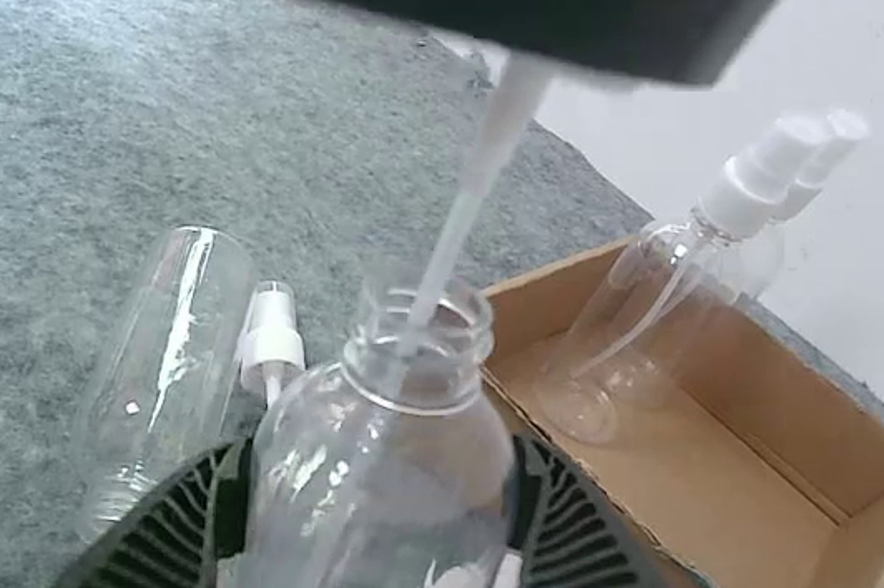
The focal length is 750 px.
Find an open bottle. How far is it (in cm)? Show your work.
Pixel: (371, 537)
Edges: (252, 478), (511, 520)
Apparent size = √((511 − 252)² + (520 − 478)²) = 262 px
Physical size ≈ 4.2 cm
Distance from the camera = focal length × physical size ÷ apparent size = 750 × 4.2 ÷ 262 = 12.0 cm
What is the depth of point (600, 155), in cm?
51.4
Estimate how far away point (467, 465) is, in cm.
11.5
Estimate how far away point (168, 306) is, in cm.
27.8
